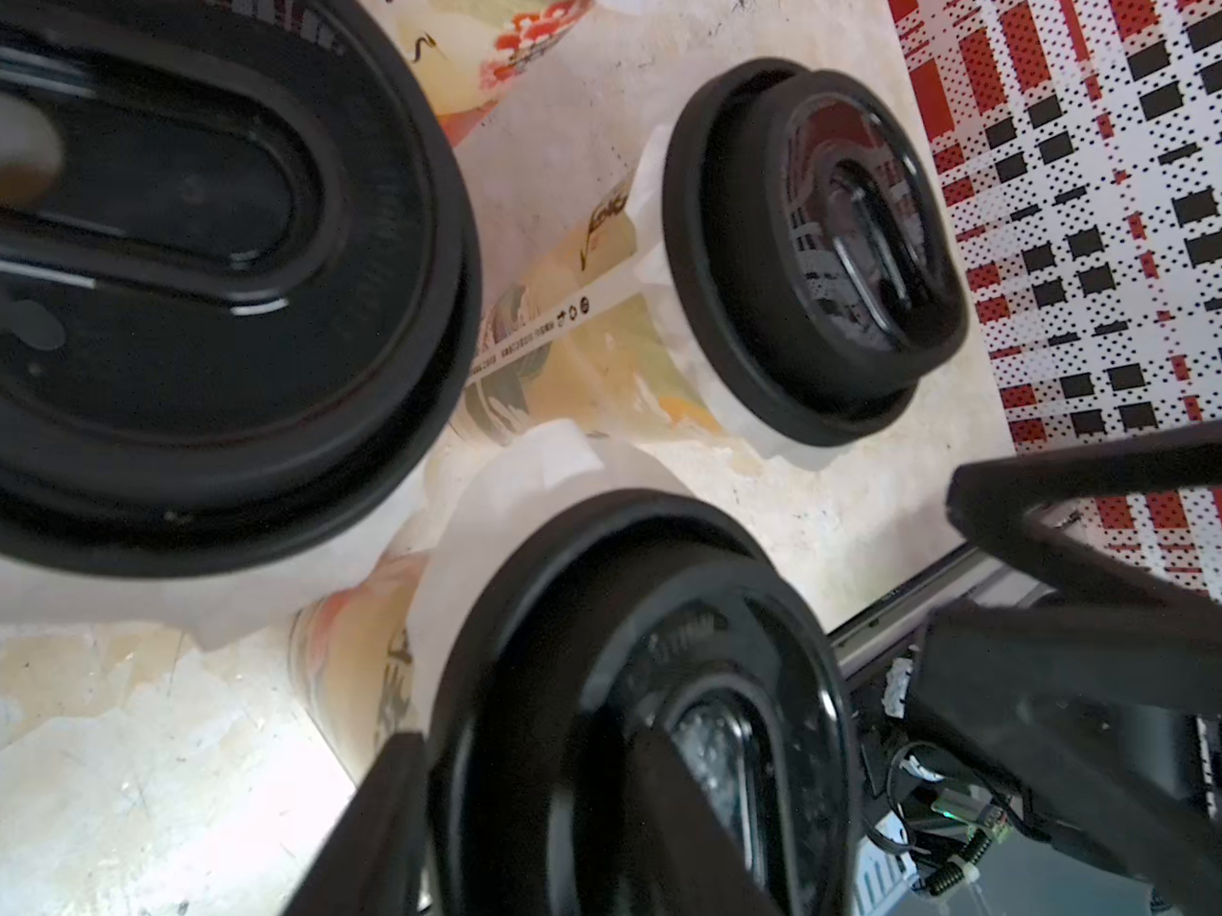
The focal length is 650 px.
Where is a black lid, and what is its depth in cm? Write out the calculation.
Pixel: (815, 279)
Opposite edges: (740, 66), (875, 430)
Size in the image = sqrt((875 - 740)^2 + (430 - 66)^2) = 388 px
Actual size ≈ 8.5 cm
Depth = focal length * actual size / size in the image = 650 * 8.5 / 388 = 14.2 cm
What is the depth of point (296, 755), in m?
0.240
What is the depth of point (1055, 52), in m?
0.543
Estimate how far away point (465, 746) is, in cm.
9.3
